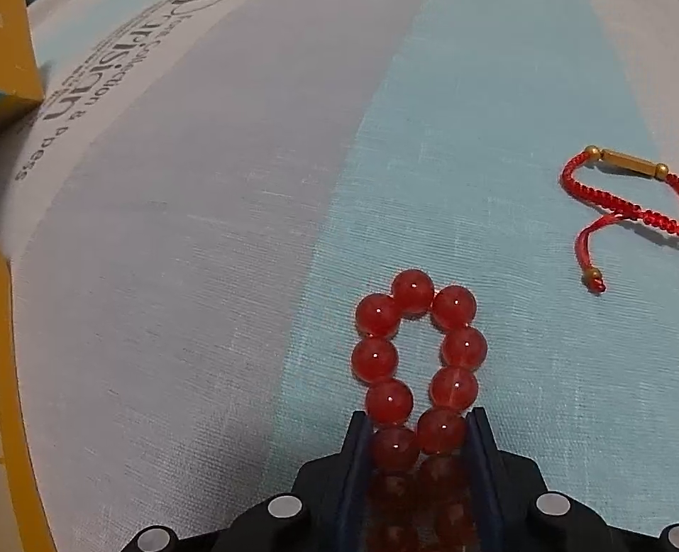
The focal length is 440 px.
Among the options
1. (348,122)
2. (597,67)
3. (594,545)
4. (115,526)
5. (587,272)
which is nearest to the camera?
(594,545)

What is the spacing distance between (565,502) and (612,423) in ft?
0.197

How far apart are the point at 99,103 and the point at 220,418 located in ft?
0.783

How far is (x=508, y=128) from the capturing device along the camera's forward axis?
0.184 meters

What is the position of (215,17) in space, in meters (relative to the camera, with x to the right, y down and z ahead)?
(-0.110, -0.212, 0.305)

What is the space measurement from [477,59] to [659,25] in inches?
9.93

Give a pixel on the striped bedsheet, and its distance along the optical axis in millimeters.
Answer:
[491,69], 218 millimeters

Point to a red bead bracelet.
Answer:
(413, 289)

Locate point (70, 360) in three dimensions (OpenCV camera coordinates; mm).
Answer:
(-105, 28, 143)

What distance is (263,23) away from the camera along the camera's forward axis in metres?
0.280

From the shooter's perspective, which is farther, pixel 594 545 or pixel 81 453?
pixel 81 453

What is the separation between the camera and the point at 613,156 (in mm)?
163

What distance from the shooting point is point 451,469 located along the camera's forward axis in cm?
10.1

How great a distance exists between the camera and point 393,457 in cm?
10.7

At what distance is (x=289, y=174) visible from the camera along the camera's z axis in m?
0.178

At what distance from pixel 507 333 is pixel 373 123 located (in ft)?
0.378

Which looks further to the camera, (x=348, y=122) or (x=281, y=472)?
(x=348, y=122)

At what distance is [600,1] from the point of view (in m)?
0.304

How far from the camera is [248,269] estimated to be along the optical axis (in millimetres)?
153
